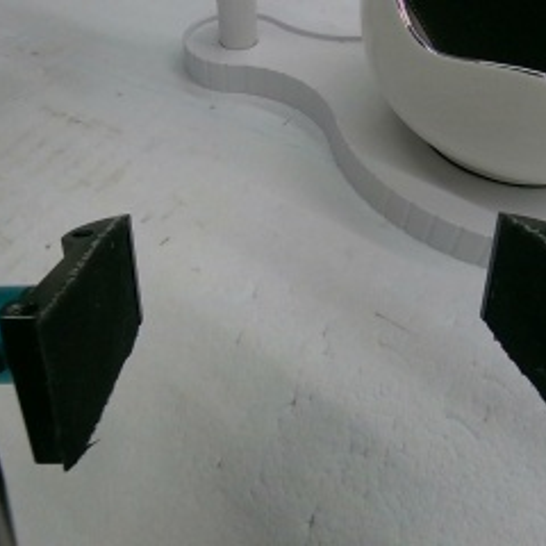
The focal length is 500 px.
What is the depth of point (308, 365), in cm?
15.7
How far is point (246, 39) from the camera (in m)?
0.25
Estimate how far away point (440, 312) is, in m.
0.17
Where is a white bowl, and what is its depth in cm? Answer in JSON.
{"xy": [533, 130], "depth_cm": 14.2}
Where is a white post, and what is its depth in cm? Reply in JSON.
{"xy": [230, 39], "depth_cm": 24.9}
